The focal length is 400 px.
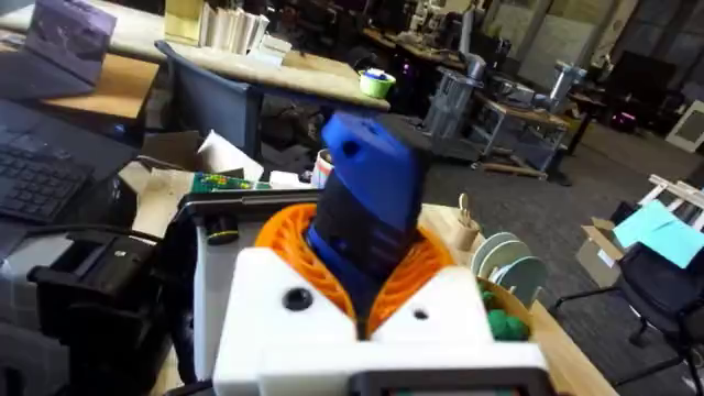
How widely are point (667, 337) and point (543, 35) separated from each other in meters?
4.86

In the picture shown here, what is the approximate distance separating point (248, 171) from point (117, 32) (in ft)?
4.56

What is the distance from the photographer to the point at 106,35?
1.19m

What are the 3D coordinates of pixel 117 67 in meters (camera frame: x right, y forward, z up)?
(-0.895, 1.500, 0.466)

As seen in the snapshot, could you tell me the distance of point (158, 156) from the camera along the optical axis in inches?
46.08

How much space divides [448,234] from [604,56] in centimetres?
628.4

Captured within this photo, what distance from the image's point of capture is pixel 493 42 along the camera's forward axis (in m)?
4.30

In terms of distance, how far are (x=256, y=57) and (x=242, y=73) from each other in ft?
1.10

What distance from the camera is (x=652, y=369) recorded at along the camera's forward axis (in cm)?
189.2

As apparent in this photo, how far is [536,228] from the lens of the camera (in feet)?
11.56

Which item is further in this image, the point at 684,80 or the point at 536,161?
the point at 684,80

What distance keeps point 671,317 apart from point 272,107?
2.43m

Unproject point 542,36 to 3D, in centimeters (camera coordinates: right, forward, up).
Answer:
(261.0, 564.5, 218.5)

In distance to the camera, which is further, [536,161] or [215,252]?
[536,161]

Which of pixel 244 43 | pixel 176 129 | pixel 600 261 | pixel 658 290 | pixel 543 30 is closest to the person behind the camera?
pixel 176 129

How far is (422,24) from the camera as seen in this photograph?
4315 mm

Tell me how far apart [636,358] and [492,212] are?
1522 millimetres

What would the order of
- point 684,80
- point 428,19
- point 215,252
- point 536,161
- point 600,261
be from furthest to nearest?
point 684,80 → point 536,161 → point 428,19 → point 600,261 → point 215,252

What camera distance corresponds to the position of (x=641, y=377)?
1961 millimetres

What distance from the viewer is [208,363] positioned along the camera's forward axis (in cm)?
26.4

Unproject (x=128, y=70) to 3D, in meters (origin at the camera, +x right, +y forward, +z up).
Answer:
(-0.855, 1.502, 0.454)

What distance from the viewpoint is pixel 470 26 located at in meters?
3.95
